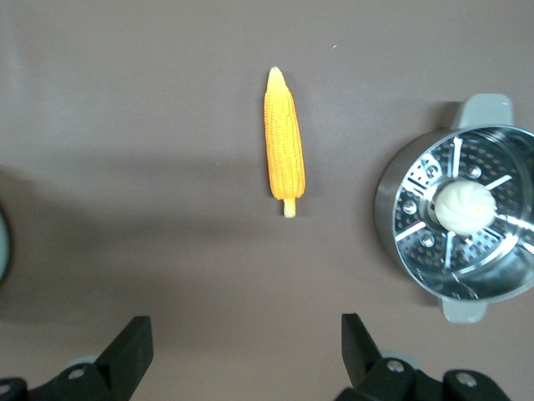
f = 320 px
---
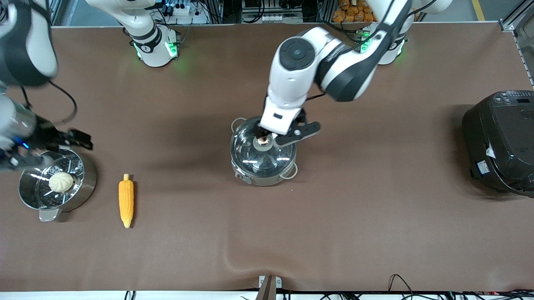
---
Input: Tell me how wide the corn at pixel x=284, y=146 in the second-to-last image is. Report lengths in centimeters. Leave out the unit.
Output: 4.9
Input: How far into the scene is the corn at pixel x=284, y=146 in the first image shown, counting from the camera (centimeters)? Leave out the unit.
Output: 43.6
